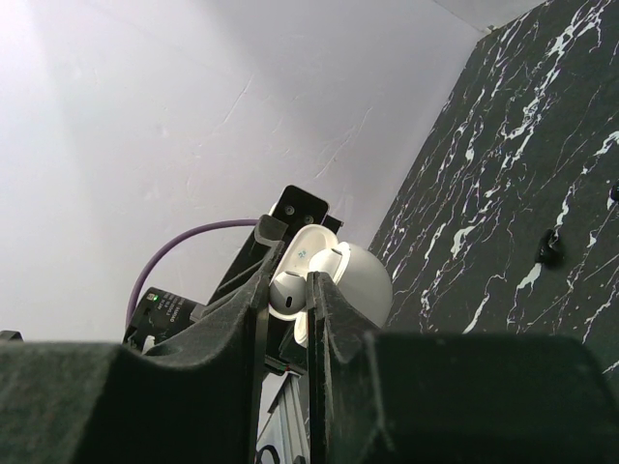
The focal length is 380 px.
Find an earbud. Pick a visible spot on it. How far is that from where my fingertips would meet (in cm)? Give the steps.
Where the fingertips would meet: pixel (289, 278), depth ≈ 14.9 cm
Earbud: pixel (286, 292), depth ≈ 13.2 cm
Forward = object depth - fingertip depth = 13.2 - 14.9 = -1.7 cm
Right of the fingertips ≈ 0.0 cm
Down from the fingertips ≈ 0.3 cm
Distance = √(forward² + right² + down²) = √((-1.7)² + 0.0² + 0.3²) = 1.7 cm
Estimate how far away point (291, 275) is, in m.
0.137
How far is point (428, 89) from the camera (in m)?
0.696
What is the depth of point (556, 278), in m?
0.292
